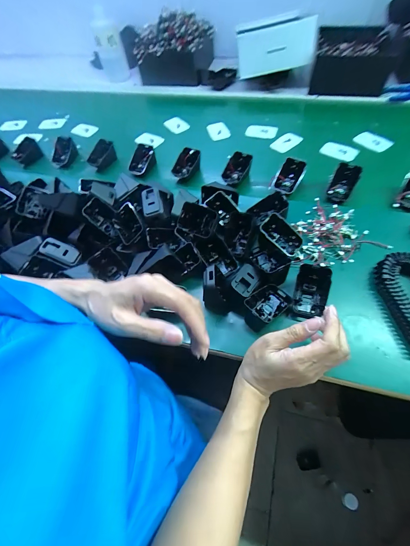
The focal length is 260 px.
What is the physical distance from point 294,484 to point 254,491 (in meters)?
0.144

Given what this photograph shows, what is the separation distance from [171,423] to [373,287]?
34.7 cm

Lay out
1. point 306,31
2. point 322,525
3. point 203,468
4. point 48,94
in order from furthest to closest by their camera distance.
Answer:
point 48,94
point 322,525
point 306,31
point 203,468

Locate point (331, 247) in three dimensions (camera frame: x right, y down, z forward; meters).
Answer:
(0.201, -0.041, 0.408)

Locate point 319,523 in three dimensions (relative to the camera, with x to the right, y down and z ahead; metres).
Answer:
(0.337, 0.739, 0.759)

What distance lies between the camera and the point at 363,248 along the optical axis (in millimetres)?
407

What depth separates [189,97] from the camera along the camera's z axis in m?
0.785

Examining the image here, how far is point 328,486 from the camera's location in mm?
797

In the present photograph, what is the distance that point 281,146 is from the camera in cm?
59.3

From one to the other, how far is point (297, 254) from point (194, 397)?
28.8 cm

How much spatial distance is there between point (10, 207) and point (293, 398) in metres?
1.022

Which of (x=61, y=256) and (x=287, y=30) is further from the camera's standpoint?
(x=287, y=30)

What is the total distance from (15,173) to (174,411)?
2.180 ft

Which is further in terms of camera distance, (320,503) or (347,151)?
(320,503)

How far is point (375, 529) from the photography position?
703 millimetres

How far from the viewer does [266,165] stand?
60.4cm

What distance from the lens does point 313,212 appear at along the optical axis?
0.458 metres

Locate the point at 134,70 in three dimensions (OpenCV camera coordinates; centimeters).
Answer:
(-24.0, -68.6, 87.3)

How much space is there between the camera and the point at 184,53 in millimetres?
741

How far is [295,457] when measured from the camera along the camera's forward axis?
2.898 feet

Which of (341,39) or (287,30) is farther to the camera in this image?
(341,39)

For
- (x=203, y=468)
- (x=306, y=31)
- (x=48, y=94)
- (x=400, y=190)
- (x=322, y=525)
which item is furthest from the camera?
(x=48, y=94)

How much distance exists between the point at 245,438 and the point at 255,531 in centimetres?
86.4
